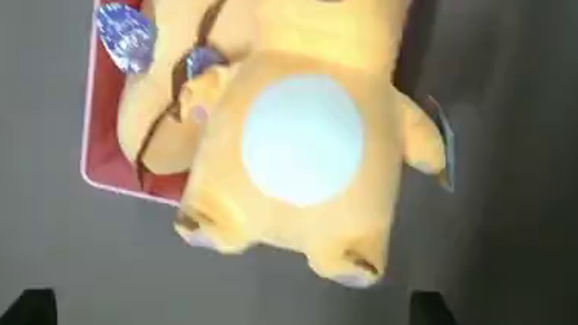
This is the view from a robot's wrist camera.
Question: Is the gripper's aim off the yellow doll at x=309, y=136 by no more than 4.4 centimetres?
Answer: Yep

